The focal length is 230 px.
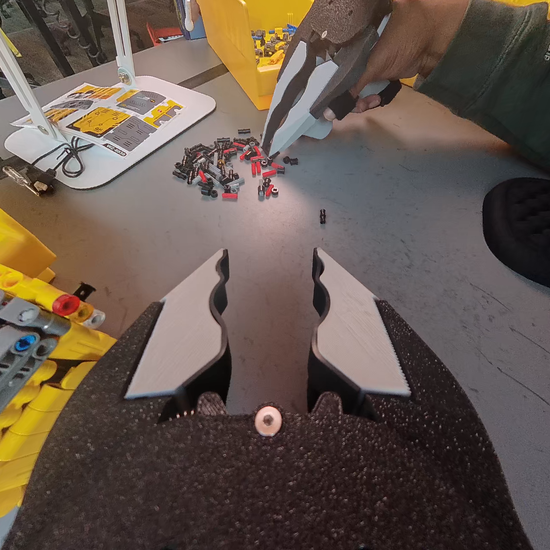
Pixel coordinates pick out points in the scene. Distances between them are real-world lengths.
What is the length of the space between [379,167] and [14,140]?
438 millimetres

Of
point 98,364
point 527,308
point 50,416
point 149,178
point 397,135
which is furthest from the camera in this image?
point 397,135

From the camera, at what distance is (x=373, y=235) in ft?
0.73

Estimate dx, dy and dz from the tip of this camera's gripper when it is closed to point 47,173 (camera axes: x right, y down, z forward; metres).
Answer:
(-0.232, -0.089, 0.083)

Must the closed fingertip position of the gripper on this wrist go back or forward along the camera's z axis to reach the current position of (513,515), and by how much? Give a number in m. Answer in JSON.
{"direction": "back", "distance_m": 0.110}

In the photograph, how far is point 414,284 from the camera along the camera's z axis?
0.642ft

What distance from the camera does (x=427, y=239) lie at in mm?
220

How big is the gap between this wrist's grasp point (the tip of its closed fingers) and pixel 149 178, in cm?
19.7

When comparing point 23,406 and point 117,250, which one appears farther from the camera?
point 117,250

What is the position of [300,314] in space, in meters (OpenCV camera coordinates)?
(0.020, 0.031, 0.182)

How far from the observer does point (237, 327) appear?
176 mm

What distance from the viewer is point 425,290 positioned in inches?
7.61

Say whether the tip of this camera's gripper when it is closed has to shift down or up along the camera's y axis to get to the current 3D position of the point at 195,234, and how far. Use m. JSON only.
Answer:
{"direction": "up", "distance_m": 0.024}

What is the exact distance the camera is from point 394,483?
43 mm

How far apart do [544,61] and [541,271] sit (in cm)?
18.4

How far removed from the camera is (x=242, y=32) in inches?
10.40

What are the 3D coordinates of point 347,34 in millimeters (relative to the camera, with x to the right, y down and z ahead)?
(61, -202, 194)

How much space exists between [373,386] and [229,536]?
0.147ft

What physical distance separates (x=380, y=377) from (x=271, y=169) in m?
0.25

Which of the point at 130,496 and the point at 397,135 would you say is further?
the point at 397,135

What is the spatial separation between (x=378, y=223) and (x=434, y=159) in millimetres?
135

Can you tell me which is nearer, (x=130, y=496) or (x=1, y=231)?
(x=130, y=496)

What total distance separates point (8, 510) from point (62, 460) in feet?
0.30

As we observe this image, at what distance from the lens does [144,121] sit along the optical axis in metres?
0.29

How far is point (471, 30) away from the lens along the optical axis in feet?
0.68

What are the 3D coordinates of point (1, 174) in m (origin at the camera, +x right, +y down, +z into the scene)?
(-0.301, -0.111, 0.255)

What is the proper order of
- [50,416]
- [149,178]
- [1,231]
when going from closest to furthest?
[50,416] < [1,231] < [149,178]
